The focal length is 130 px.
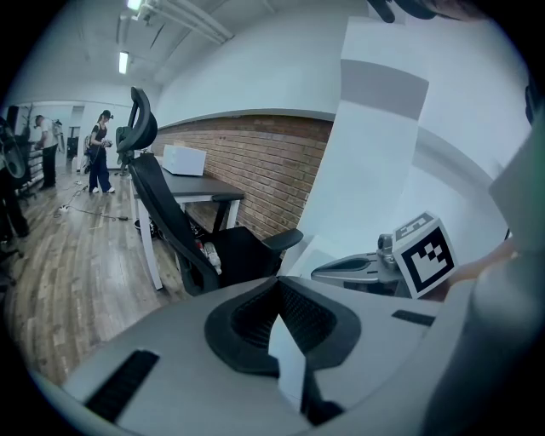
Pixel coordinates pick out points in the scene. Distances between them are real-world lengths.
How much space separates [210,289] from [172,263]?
85.0 cm

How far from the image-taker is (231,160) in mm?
1157

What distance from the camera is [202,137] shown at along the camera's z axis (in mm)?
1376

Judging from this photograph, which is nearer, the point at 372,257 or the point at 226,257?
the point at 372,257

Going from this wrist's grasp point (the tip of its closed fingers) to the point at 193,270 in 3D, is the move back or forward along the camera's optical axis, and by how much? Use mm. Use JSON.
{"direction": "forward", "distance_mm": 365}

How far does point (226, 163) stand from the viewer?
3.924 feet

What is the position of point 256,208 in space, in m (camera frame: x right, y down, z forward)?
(-0.146, -0.066, 1.072)

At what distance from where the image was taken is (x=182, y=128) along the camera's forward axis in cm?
165.9

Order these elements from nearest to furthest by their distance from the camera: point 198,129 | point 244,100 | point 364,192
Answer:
1. point 364,192
2. point 244,100
3. point 198,129

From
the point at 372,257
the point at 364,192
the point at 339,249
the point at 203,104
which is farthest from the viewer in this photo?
the point at 203,104

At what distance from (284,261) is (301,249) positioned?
0.147 meters

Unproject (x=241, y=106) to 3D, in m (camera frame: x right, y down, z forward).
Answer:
(-0.270, -0.902, 0.856)

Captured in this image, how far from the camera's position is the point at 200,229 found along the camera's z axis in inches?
58.96

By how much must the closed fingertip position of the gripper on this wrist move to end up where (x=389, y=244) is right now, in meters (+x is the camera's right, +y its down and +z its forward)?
(0.152, -0.013, 0.031)

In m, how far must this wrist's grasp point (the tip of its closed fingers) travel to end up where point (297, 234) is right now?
0.534

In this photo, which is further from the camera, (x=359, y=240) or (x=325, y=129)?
(x=325, y=129)

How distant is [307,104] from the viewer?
62.2cm

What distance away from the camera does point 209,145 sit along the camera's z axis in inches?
51.44

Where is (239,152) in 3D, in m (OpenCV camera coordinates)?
(-0.317, -0.582, 1.094)

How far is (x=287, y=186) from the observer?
3.007ft

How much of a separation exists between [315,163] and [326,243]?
52.8 centimetres

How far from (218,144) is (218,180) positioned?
1.432 ft

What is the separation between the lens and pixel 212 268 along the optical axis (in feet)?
1.497

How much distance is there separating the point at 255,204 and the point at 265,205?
0.307 feet

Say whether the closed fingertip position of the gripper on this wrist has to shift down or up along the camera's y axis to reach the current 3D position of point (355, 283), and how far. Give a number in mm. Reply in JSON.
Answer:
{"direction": "down", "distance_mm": 29}

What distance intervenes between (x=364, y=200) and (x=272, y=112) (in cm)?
87.1

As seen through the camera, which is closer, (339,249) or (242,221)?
(339,249)
